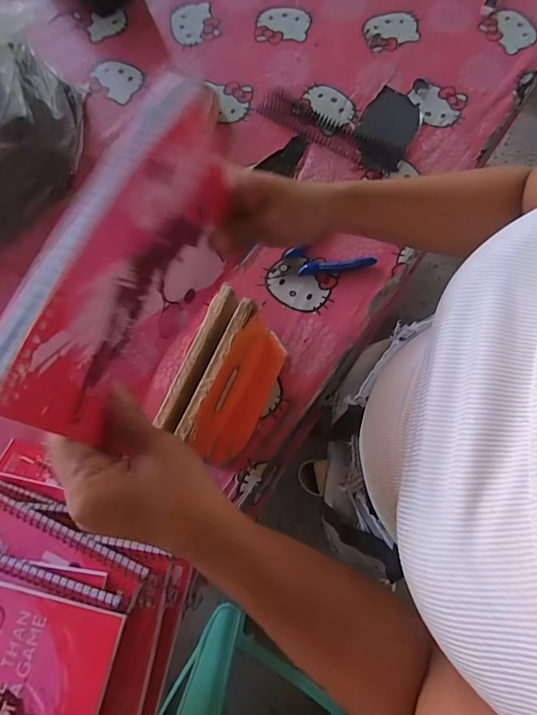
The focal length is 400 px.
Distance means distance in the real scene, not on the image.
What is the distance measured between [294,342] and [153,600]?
0.898 ft

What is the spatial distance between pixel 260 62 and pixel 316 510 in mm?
1110

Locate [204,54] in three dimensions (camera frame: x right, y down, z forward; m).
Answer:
(-0.088, -0.439, 0.563)

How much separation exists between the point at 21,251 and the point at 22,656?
0.409 m

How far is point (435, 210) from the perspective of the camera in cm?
32.2

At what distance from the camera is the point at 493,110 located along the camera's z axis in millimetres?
503

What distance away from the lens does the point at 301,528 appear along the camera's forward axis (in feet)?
3.923

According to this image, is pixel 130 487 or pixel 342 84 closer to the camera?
pixel 130 487

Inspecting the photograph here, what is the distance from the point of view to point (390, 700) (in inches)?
9.99

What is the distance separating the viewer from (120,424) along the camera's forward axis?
251 mm

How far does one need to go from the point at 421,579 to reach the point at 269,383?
27.8 centimetres

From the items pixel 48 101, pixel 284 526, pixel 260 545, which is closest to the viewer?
pixel 260 545

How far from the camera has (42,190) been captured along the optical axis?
1.659 feet

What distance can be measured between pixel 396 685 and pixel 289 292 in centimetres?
36.2

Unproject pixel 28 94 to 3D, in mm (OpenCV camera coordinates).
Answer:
(-278, -311, 479)

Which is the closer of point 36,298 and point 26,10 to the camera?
point 36,298

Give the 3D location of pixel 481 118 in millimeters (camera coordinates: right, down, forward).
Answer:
(288, -324, 500)

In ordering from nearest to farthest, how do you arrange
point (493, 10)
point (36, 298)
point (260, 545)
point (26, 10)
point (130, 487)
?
1. point (36, 298)
2. point (130, 487)
3. point (260, 545)
4. point (26, 10)
5. point (493, 10)

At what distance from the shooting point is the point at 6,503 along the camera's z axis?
35.9cm

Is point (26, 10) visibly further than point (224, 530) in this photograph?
Yes

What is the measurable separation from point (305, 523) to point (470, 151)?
104.9cm

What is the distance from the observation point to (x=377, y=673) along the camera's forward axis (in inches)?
9.95

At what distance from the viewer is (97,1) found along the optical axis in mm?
578
